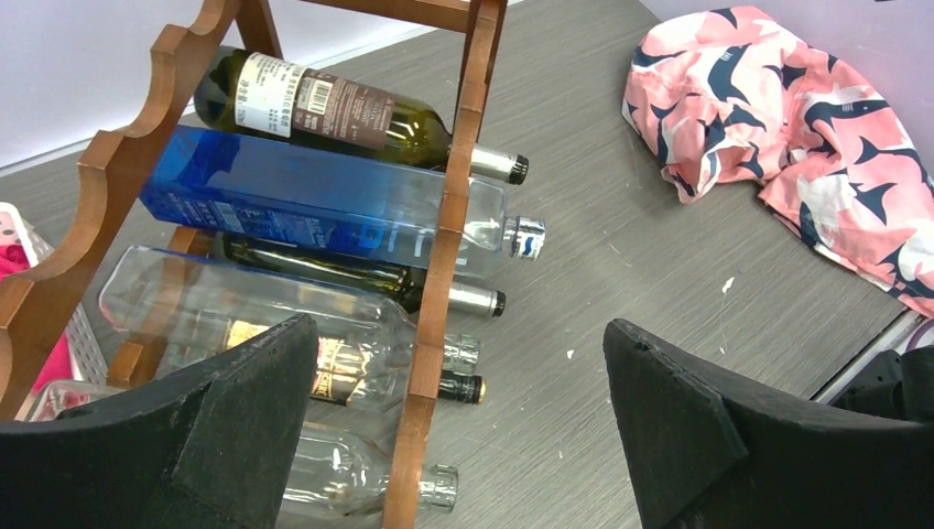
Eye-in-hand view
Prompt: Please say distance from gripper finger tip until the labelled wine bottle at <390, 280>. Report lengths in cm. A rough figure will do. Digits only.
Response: 28

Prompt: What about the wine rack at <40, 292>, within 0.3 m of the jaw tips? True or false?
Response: True.

